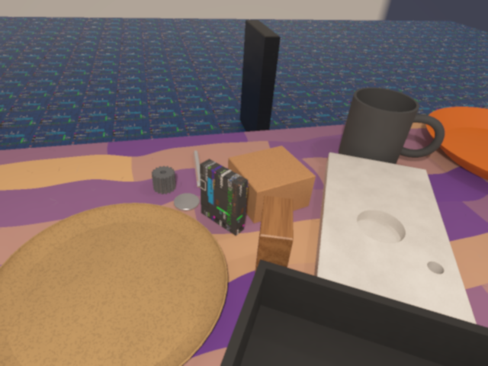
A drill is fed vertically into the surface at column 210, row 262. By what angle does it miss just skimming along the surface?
about 67 deg

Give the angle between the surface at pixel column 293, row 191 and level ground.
about 90 deg

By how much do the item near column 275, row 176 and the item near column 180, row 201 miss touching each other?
about 0.03 m

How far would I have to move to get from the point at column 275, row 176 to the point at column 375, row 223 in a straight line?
about 0.10 m

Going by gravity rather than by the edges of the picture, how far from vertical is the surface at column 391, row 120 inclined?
about 0 deg

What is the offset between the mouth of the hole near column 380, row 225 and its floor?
about 0.01 m

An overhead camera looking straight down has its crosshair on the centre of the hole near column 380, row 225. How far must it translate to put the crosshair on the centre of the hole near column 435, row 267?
about 0.05 m

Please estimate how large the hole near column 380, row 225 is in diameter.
about 0.04 m

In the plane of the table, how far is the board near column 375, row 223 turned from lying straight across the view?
about 75 deg

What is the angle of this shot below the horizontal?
about 37 deg

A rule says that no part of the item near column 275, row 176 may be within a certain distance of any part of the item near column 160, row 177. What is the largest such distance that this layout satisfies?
about 0.05 m

